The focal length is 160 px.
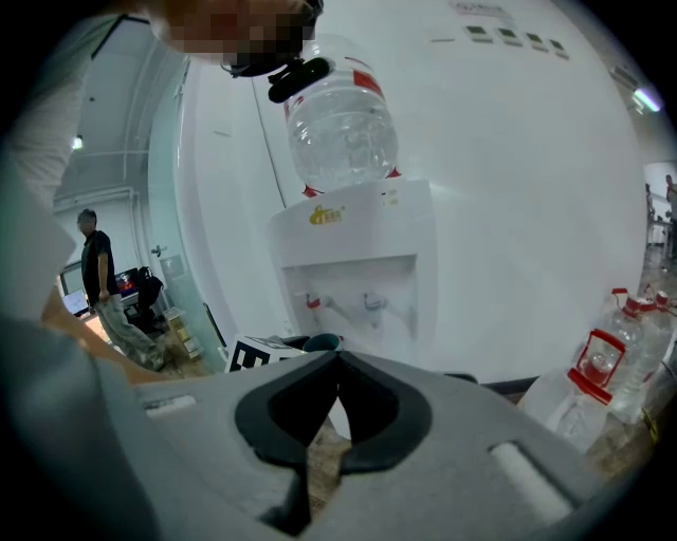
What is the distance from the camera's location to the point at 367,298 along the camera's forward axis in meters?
0.289

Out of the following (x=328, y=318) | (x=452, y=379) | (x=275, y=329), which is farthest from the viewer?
(x=275, y=329)

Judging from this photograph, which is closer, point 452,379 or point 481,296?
point 452,379

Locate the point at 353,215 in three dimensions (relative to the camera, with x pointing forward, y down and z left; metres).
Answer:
(0.218, -0.079, -0.021)

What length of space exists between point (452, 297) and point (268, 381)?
21.77 inches

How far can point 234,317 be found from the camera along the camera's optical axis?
25.75 inches

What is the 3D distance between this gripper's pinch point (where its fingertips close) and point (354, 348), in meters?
0.266

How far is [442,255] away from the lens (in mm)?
429

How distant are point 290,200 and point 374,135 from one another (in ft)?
1.378

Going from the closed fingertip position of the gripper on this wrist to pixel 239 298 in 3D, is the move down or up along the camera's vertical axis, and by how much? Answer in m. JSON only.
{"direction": "down", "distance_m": 0.079}

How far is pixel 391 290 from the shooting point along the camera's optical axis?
0.864 ft

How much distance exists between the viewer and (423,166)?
38.1 centimetres

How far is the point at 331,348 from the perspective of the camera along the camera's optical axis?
0.339 m

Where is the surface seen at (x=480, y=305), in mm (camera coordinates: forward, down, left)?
(411, 114, -459)

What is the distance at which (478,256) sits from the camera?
385 mm

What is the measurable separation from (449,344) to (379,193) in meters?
0.583

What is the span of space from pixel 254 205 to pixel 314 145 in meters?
0.528

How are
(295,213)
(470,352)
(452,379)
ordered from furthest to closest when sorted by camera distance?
(470,352) → (295,213) → (452,379)

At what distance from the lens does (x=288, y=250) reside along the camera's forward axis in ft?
0.951

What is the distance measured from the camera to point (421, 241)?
0.634 ft

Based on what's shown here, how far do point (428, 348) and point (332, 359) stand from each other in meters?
0.243

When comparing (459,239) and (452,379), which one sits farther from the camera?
(459,239)

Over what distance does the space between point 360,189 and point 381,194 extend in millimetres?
30

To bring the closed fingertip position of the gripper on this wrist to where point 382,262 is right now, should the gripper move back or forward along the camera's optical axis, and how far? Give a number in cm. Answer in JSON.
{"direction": "forward", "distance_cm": 14.7}

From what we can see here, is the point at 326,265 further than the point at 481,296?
No

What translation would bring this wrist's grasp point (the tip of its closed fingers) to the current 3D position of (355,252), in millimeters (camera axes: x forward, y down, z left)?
(127, -81, -32)

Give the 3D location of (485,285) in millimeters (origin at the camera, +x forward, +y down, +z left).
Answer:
(393, 47, -454)
